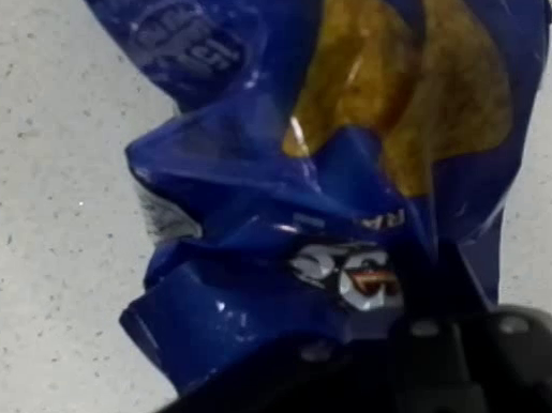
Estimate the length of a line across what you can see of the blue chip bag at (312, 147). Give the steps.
True size ~ 7.6 cm
Endpoints: (132, 172), (528, 118)
Size in pixels = sqrt((528 - 132)**2 + (172 - 118)**2) = 400 px
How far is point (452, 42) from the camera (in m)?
0.14
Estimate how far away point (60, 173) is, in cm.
29.8
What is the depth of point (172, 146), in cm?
14.6
